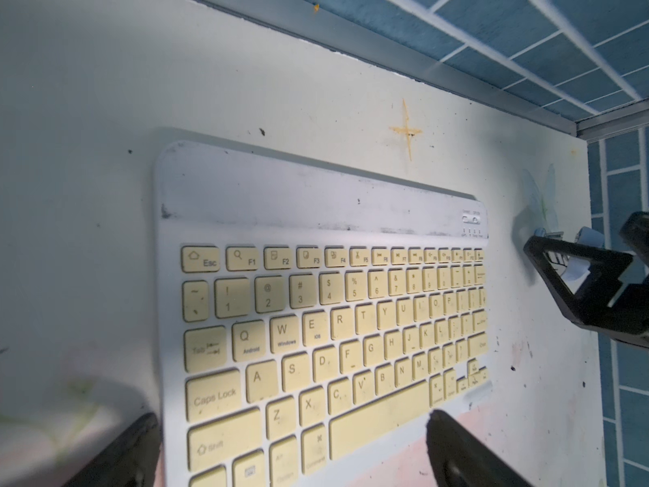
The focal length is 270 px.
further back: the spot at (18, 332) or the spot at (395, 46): spot at (395, 46)
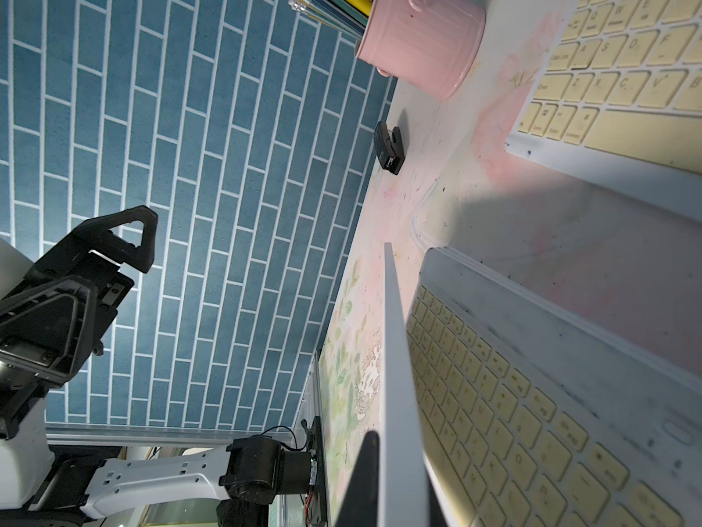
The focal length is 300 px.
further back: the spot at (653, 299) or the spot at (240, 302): spot at (240, 302)
